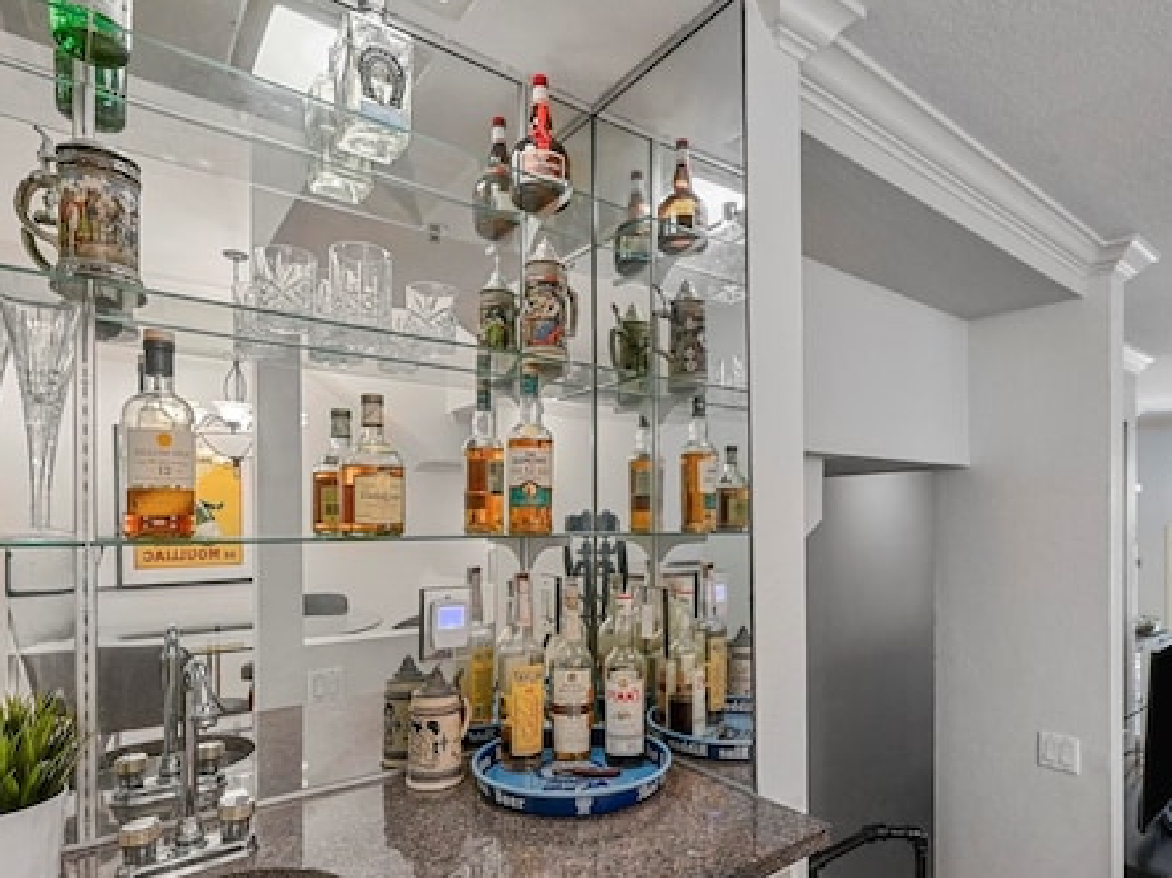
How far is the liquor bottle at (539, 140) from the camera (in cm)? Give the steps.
Opposite edges: (536, 74), (543, 215)
True size ~ 24.1 cm
Size in pixels = sqrt((543 - 536)**2 + (215 - 74)**2) = 141 px
Focal length ~ 700 px
Distance from the camera = focal length * true size / size in pixels = 700 * 24.1 / 141 = 119.6 cm
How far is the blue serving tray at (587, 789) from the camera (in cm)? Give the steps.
Opposite edges: (470, 771), (670, 769)
True size ~ 29.7 cm
Size in pixels = sqrt((670 - 470)**2 + (771 - 769)**2) = 200 px
Distance from the camera = focal length * true size / size in pixels = 700 * 29.7 / 200 = 104.0 cm
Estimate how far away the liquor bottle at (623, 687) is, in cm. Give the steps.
Opposite edges: (621, 593), (628, 761)
True size ~ 27.5 cm
Size in pixels = sqrt((628 - 621)**2 + (761 - 593)**2) = 168 px
Distance from the camera = focal length * true size / size in pixels = 700 * 27.5 / 168 = 114.6 cm
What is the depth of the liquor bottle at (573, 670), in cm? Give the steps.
Opposite edges: (567, 577), (574, 762)
True size ~ 30.2 cm
Size in pixels = sqrt((574 - 567)**2 + (762 - 577)**2) = 185 px
Distance from the camera = focal length * true size / size in pixels = 700 * 30.2 / 185 = 114.3 cm
